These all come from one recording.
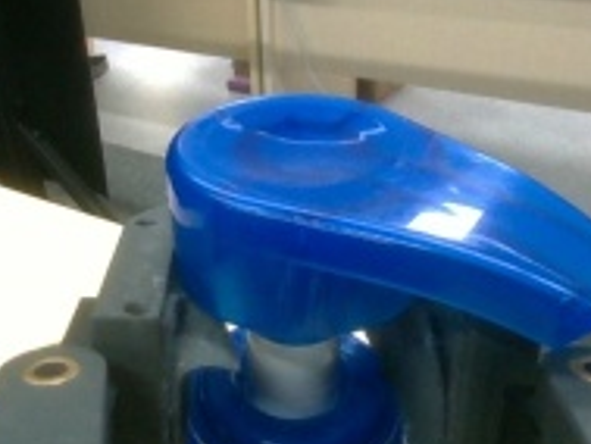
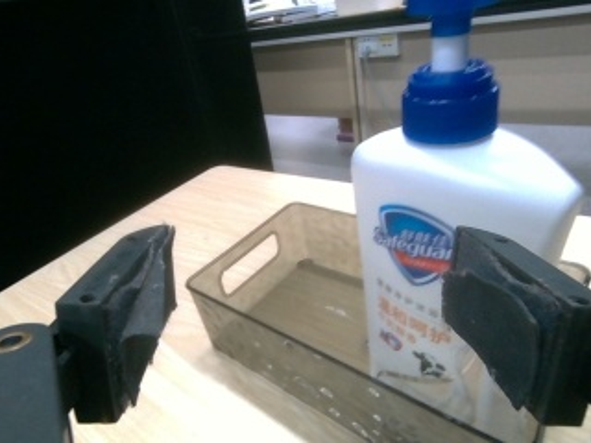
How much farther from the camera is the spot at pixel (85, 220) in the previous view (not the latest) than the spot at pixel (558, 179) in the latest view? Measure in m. 0.45 metres
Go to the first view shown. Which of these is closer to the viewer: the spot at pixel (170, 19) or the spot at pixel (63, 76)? the spot at pixel (63, 76)
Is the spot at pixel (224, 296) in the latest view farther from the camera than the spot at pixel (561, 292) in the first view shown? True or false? true
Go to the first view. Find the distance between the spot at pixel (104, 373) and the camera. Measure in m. 0.07 metres
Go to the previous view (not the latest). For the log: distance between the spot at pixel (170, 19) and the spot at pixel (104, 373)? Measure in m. 1.88 metres
